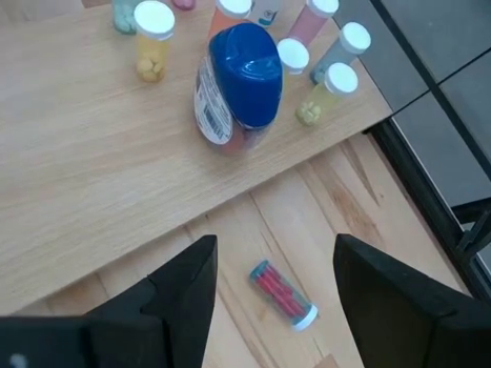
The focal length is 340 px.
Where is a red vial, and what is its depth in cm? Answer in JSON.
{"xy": [283, 294], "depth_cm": 29.5}
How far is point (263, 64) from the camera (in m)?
0.205
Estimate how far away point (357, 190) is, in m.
0.371
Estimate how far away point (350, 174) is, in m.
0.374
